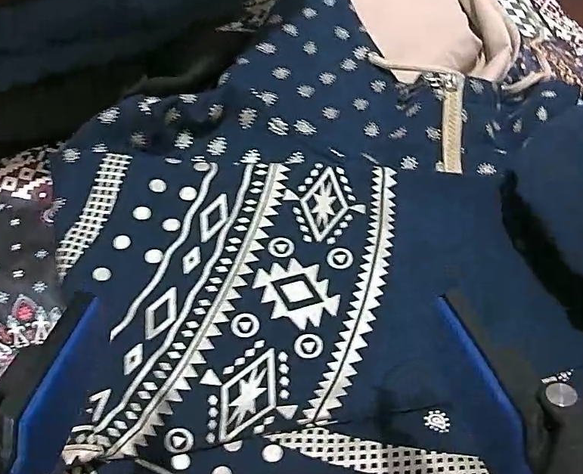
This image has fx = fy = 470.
Next: the spot at pixel (361, 137) or the spot at pixel (119, 348), which is closer to the camera? Reply in plain English.
Answer:
In the comparison between the spot at pixel (361, 137) and the spot at pixel (119, 348), the closer to the camera is the spot at pixel (119, 348).
Distance from camera: which is greater, the spot at pixel (453, 360) or the spot at pixel (111, 239)? Reply in plain English.
Answer:
In this photo, of the spot at pixel (453, 360) and the spot at pixel (111, 239), the more distant one is the spot at pixel (111, 239).
depth from camera for the spot at pixel (264, 263)
Reply in plain English.
Answer:
Relative to the camera, the spot at pixel (264, 263) sits at a depth of 0.226 metres.
What's the camera depth reading for the spot at pixel (69, 17)? Reply in plain English.
Answer:
The range from the camera to the spot at pixel (69, 17) is 0.208 metres.
If you measured straight from the spot at pixel (119, 348) to the spot at pixel (111, 239) with a ruler, what would you get? Reply in plain English.
Answer:
The distance from the spot at pixel (119, 348) to the spot at pixel (111, 239) is 0.059 metres.
